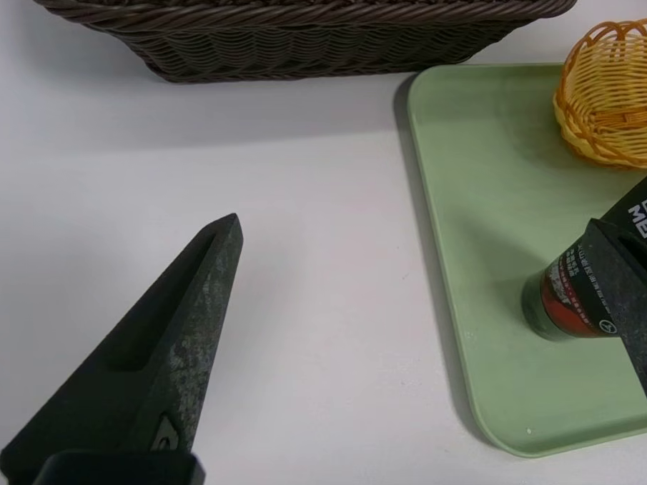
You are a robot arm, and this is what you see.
Q1. Need the camera-distance difference: the spot at pixel <78, 131> minus the spot at pixel <454, 442>. Tell me briefly.
A1. 5.3 cm more distance.

Q2. Distance of the spot at pixel <268, 473> from camera < 10 cm? True or false?
A2. false

Q3. Estimate how far from the lens the spot at pixel <219, 122> is. Tell me briefly.
A3. That's 32.0 cm.

Q4. Quick one: depth of the spot at pixel <435, 454>? Tell me briefly.
A4. It's roughly 25.7 cm from the lens.

Q5. From the viewpoint of this shot, is the spot at pixel <354, 31> under 55 cm away? True or false?
A5. true

Q6. Is the spot at pixel <520, 328> less than 20 cm out from the lens? True or false?
A6. false

